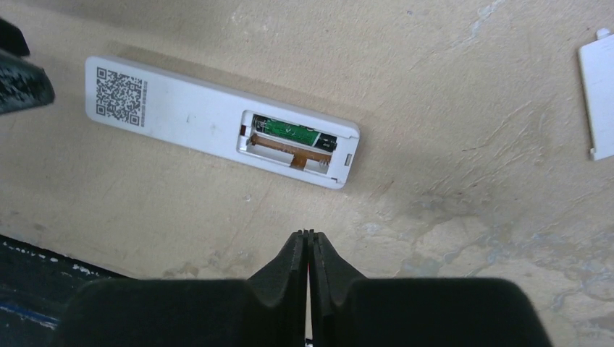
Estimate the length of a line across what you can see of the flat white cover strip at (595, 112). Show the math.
Actual span: about 6.1 cm
Endpoints: (595, 40), (595, 160)
Span in pixels = 160 - 40 = 120 px
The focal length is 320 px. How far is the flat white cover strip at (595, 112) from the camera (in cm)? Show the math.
Depth = focal length * actual span / span in pixels = 320 * 6.1 / 120 = 16.3 cm
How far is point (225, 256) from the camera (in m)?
0.219
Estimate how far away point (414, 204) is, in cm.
19.0
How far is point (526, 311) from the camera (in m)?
0.032
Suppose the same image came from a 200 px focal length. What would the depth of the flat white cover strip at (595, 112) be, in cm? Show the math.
Depth = focal length * actual span / span in pixels = 200 * 6.1 / 120 = 10.2 cm
